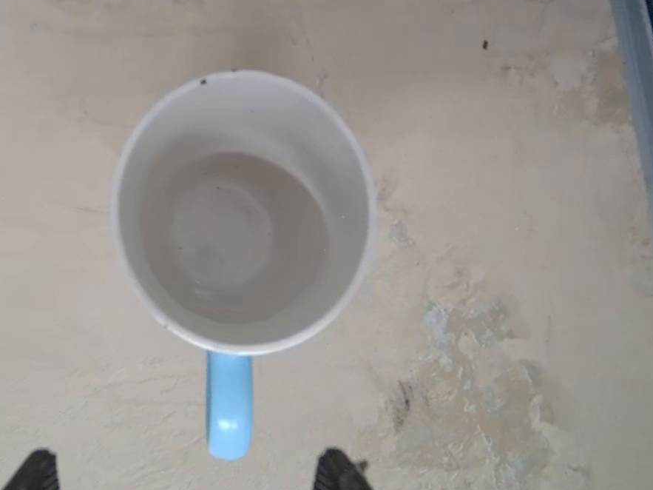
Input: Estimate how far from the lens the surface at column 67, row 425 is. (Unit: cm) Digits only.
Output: 22.6
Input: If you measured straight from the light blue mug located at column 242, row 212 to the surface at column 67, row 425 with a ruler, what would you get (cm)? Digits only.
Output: 13.1
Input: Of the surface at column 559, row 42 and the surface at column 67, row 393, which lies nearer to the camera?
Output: surface at column 67, row 393
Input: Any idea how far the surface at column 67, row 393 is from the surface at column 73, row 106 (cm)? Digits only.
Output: 13.7
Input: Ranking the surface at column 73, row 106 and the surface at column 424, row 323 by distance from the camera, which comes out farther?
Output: surface at column 424, row 323
